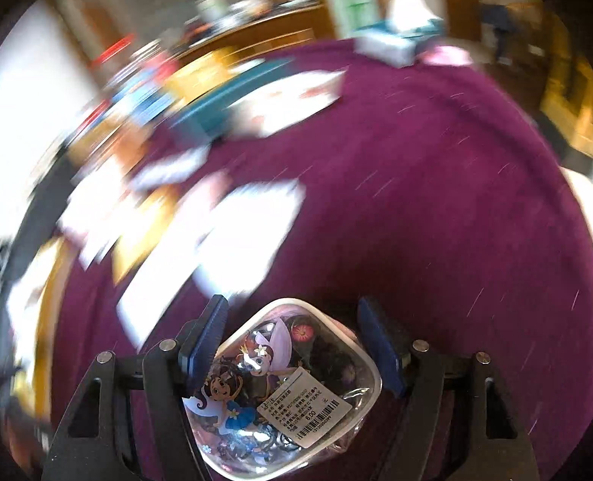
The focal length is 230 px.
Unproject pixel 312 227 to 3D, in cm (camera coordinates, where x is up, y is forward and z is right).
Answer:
(0.9, 16.1, 1.1)

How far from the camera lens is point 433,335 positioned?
0.341ft

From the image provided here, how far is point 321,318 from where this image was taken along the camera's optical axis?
0.10 metres

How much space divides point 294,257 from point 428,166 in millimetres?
129

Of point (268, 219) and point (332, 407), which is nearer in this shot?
point (332, 407)

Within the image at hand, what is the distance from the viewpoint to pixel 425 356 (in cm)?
6.6

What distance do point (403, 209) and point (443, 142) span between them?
0.307ft

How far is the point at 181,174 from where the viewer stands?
240 mm

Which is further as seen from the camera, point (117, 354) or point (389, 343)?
point (117, 354)

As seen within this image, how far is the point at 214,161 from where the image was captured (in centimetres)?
23.7

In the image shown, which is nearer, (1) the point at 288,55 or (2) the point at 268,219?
(2) the point at 268,219

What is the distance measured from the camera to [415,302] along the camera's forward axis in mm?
117

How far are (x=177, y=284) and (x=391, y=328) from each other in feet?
0.48

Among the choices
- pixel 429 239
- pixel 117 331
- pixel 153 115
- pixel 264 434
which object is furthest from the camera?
pixel 153 115

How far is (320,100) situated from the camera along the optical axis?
0.703ft

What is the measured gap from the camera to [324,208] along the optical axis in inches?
6.56

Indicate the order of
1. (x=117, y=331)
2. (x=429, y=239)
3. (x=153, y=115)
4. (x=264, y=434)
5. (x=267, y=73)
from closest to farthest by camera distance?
(x=264, y=434)
(x=429, y=239)
(x=117, y=331)
(x=267, y=73)
(x=153, y=115)

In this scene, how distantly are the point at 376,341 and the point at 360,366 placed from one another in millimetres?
12

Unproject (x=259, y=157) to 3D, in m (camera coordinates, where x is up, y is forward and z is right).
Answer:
(0.081, 0.217, -0.036)

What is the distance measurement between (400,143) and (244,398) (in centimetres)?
21.6

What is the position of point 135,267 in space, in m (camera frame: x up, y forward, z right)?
(-0.026, 0.184, -0.154)

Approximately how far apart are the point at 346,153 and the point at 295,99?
82mm

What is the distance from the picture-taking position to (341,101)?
9.36 inches
